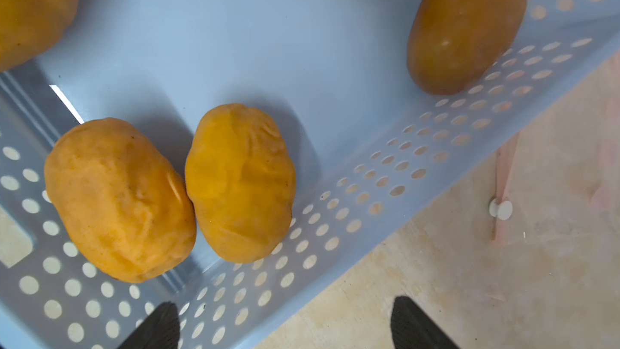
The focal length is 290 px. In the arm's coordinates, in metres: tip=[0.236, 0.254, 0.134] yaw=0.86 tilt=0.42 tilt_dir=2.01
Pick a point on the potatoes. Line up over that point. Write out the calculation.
Potatoes: at (241, 181)
Spot straight below the gripper: (265, 239)
Gap right in the picture ≈ -0.013 m
Gap up in the picture ≈ 0.032 m
Picture right, in the arm's axes = (cos(yaw), sin(yaw)) = (cos(0.86), sin(0.86)) = (0.652, 0.758)
Picture up, in the arm's axes = (-sin(yaw), cos(yaw)) = (-0.758, 0.652)
Move = gap right × picture right + gap up × picture up = -0.013 × (0.652, 0.758) + 0.032 × (-0.758, 0.652) = (-0.033, 0.011) m
Target = tip + move = (0.236, 0.254) + (-0.033, 0.011) = (0.203, 0.265) m
Length of the move = √((-0.033)² + 0.011²) = 0.035 m
Lined up to begin with (within 0.02 m)? 0.035 ≥ 0.02, so no
